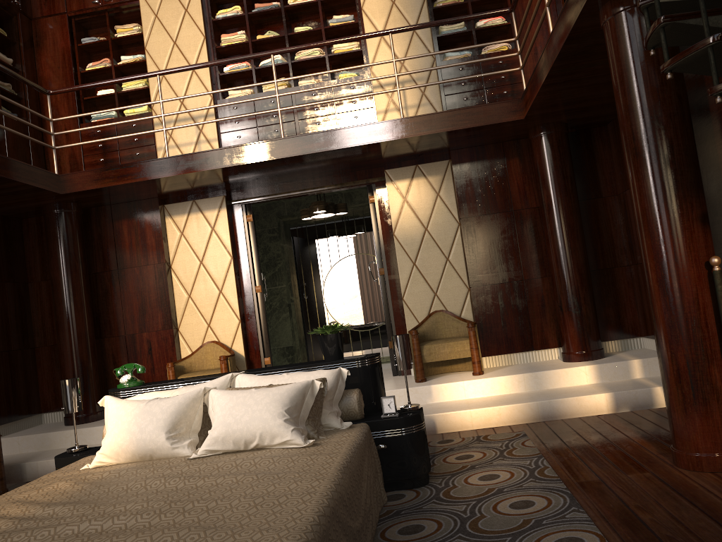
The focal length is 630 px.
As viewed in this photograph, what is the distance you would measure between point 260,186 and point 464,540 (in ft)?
13.8

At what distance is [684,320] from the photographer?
110 inches

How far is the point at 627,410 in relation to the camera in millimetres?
4193

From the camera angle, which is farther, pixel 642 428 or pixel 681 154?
pixel 642 428

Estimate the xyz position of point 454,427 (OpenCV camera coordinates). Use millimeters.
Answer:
(643, 1075, 4305)

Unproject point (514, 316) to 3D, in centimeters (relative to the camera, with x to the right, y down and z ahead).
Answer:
(132, 39, 539)

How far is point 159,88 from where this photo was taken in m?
5.17

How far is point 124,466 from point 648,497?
2.20 m

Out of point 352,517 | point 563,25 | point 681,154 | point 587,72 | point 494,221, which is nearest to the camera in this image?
point 352,517

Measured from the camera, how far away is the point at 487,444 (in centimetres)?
380

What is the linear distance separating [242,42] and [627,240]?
3.97 metres

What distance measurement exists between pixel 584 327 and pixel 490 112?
1.85m

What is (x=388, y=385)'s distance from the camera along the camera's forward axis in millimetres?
5117

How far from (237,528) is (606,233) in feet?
14.8

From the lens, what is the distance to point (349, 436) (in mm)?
2713

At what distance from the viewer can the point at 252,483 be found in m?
2.11

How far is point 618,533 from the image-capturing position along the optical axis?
7.35ft

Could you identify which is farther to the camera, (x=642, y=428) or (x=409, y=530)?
(x=642, y=428)

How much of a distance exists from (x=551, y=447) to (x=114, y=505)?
2.43 m

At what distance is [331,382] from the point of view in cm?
311

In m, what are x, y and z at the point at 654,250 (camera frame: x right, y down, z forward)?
(1.35, -0.10, 2.88)

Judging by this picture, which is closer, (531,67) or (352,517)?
(352,517)

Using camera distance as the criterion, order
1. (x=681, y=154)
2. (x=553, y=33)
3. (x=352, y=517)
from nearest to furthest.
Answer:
(x=352, y=517) → (x=681, y=154) → (x=553, y=33)
